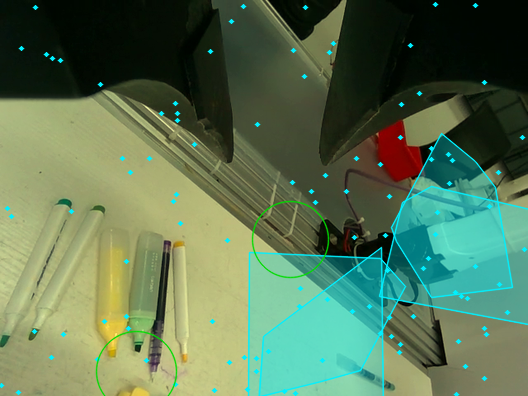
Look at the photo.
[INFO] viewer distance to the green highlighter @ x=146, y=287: 0.281 m
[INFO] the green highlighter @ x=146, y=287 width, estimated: 0.023 m
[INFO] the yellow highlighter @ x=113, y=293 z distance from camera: 0.260 m
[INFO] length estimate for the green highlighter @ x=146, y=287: 0.103 m
